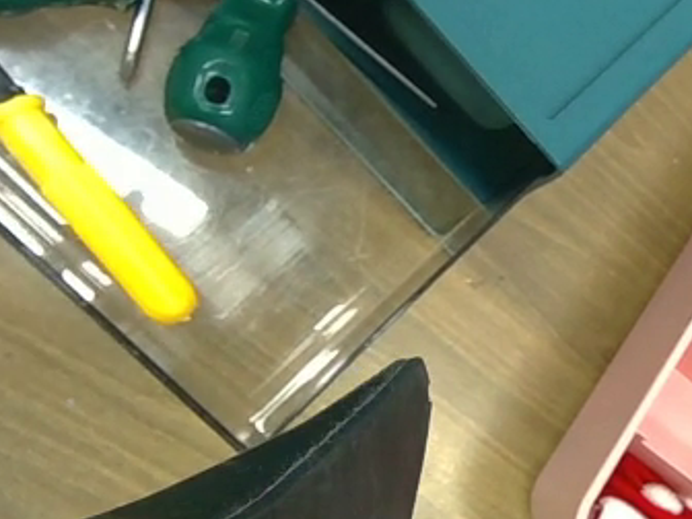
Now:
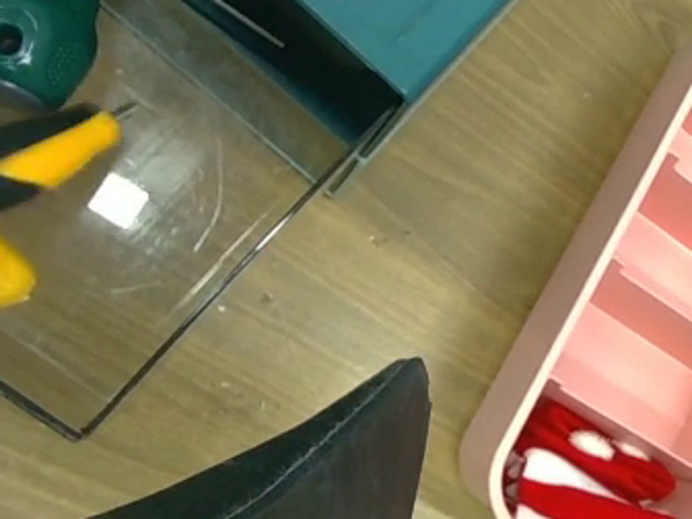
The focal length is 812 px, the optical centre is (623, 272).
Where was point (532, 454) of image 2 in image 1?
[607, 502]
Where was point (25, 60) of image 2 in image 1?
[230, 109]
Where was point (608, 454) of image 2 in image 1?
[677, 508]
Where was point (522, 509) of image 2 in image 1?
out of view
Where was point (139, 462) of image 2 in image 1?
hidden
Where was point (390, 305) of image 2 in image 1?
[480, 346]
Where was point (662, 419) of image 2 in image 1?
out of view
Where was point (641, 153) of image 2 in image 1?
out of view
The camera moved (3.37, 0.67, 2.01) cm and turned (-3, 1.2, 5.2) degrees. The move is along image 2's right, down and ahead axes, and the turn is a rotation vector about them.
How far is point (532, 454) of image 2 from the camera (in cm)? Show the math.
Match in image 1: (607, 502)
Lens distortion: small
Without the rotation = (607, 502) rotated by (3, -1.2, -5.2) degrees = (609, 458)
Parallax in x = 609 - 532 = 77 px
Pixels from centre = 609 - 623 = -14 px
Depth = (focal length * move right - pixels from centre * move ahead) / parallax = (812 * 3.37 - (-14) * 2.01) / 77 = (2736.44 - (-28.14)) / 77 = 2764.58 / 77 = 35.9 cm
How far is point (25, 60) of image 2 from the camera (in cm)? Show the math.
Match in image 1: (230, 109)
Lens distortion: too large to triangulate
Depth: about 22.7 cm
